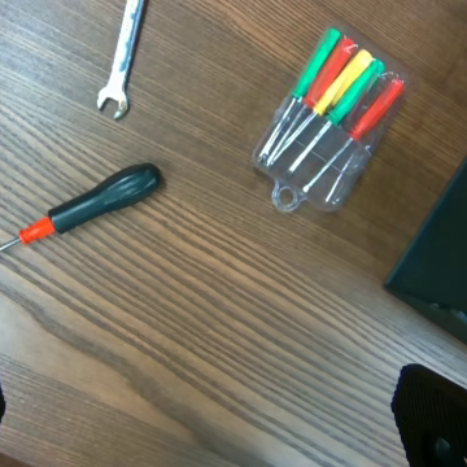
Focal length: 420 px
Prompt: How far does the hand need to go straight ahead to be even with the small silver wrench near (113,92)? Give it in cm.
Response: Roughly 21.8cm.

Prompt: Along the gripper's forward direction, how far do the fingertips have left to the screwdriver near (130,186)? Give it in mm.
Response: Roughly 183mm.

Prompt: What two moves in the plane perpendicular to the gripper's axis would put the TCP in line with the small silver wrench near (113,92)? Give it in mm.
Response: Left: 58mm, up: 35mm.

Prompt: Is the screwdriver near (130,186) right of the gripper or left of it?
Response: Left.

